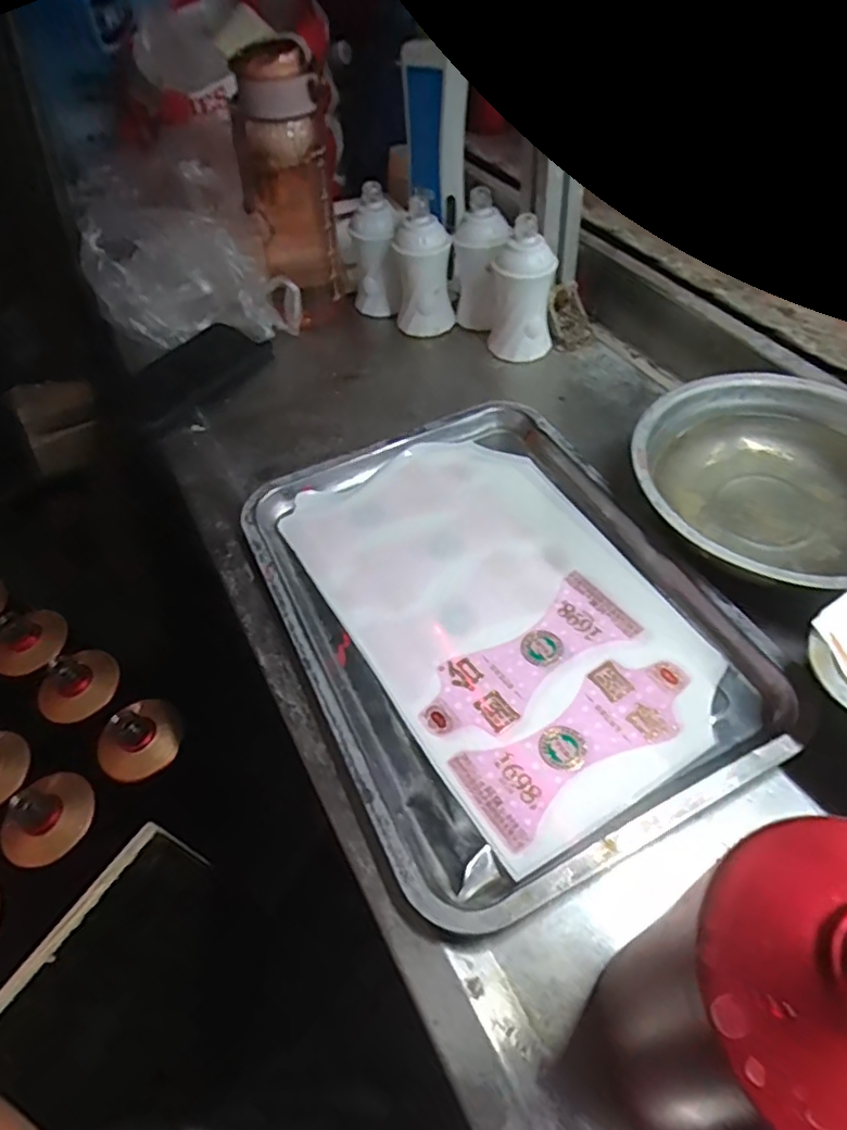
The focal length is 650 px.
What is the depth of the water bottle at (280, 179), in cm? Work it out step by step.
Opposite edges: (280, 34), (303, 327)
True size ≈ 27.0 cm
Size in pixels = √((303 − 280)² + (327 − 34)²) = 294 px
Depth = focal length × true size ÷ size in pixels = 650 × 27.0 ÷ 294 = 59.7 cm
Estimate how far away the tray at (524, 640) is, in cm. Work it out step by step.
Opposite edges: (379, 444), (622, 861)
True size ≈ 31.7 cm
Size in pixels = √((622 − 379)² + (861 − 444)²) = 483 px
Depth = focal length × true size ÷ size in pixels = 650 × 31.7 ÷ 483 = 42.7 cm
